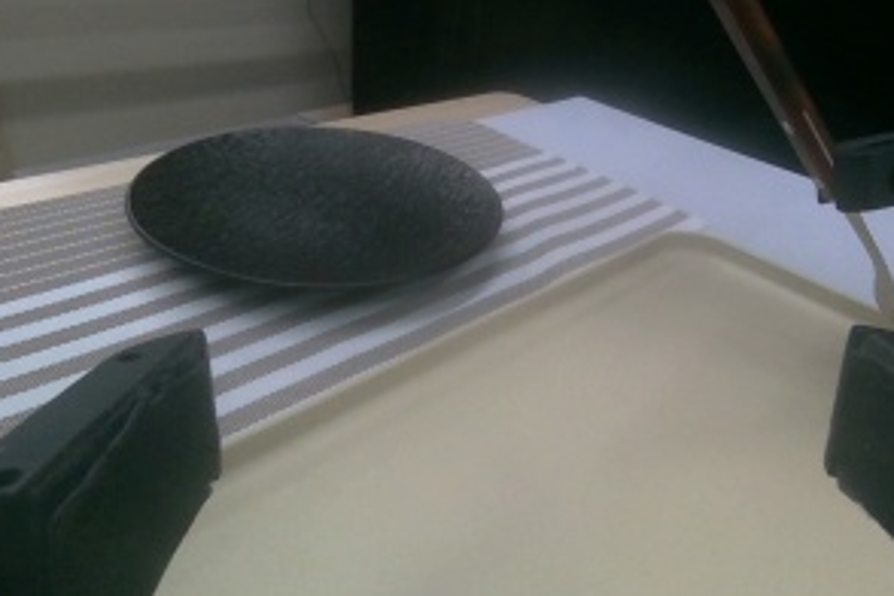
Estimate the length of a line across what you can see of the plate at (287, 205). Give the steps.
Actual size: about 20.1 cm
Edges: (129, 206), (500, 206)
Apparent size = 500 - 129 = 371 px
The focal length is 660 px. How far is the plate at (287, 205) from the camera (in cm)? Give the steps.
Depth = focal length * actual size / apparent size = 660 * 20.1 / 371 = 35.8 cm
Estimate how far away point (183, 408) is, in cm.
8.1
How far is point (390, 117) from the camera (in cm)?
61.6
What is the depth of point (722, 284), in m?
0.379
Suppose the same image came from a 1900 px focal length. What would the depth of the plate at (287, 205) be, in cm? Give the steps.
Depth = focal length * actual size / apparent size = 1900 * 20.1 / 371 = 102.9 cm
